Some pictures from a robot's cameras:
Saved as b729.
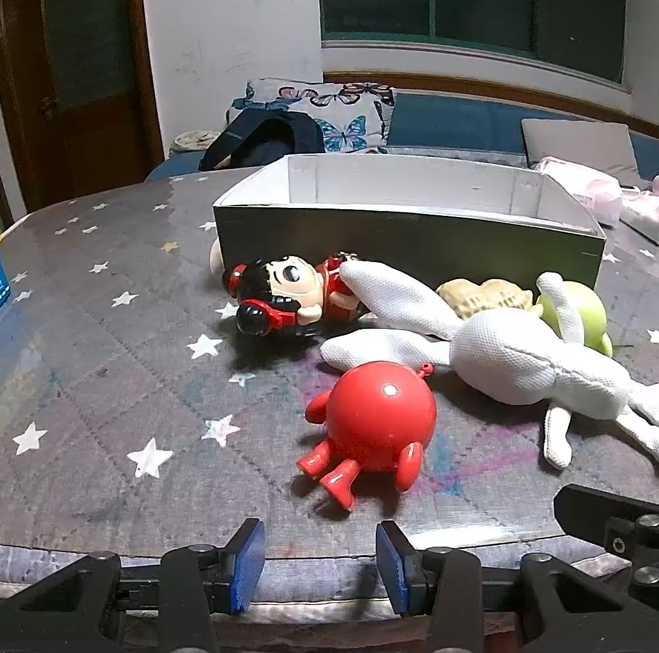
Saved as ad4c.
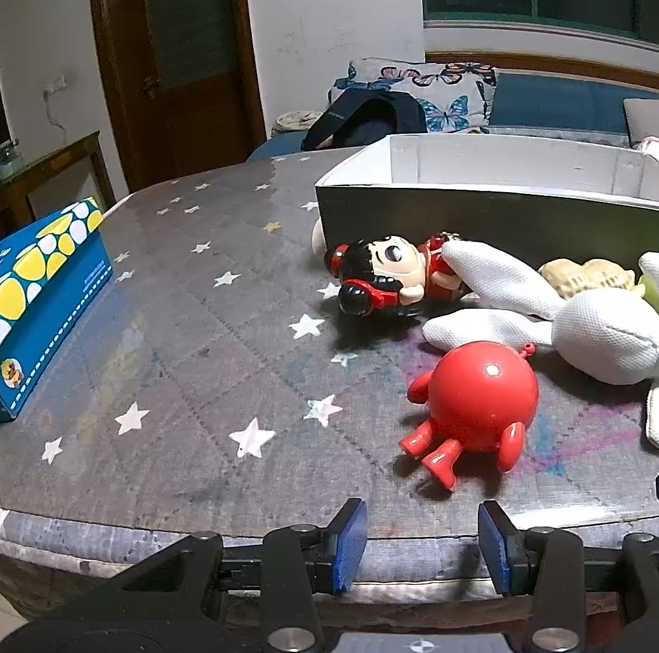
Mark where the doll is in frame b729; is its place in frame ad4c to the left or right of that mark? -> Right
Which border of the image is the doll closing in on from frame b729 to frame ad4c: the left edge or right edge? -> Right edge
